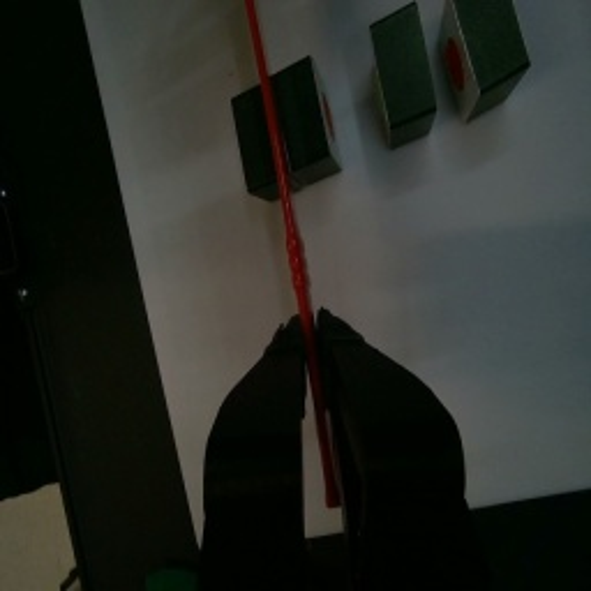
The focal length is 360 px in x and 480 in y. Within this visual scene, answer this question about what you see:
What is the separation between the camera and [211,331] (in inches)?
9.31

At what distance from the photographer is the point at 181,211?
0.238 m

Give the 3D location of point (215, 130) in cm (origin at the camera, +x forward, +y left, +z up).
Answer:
(22.9, 5.2, 7.9)

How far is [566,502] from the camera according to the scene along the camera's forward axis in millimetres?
189

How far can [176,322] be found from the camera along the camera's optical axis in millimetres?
243

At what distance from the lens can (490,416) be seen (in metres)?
0.196

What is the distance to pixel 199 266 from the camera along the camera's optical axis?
9.30 inches

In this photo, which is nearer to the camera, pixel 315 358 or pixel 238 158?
pixel 315 358

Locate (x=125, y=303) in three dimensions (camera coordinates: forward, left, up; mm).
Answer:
(253, 121, -4)

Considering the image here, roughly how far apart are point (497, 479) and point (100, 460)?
0.266 m

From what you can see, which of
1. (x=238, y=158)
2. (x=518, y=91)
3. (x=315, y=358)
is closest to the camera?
(x=315, y=358)

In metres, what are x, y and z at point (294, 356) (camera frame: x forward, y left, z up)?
(0.104, 0.001, -0.013)

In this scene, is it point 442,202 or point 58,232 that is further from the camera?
point 58,232

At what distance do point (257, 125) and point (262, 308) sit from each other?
0.278 feet

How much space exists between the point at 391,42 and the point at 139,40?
0.172 m

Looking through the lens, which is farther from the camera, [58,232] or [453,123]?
[58,232]

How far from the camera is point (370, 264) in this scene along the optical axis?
0.209 meters

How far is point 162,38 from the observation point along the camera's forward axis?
9.25 inches

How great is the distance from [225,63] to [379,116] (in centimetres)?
10.0

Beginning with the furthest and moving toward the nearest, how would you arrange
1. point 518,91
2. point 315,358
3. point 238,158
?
point 238,158, point 518,91, point 315,358

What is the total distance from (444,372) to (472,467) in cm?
4.2

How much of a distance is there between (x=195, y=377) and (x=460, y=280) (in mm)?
171

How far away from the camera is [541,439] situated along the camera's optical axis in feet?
0.625
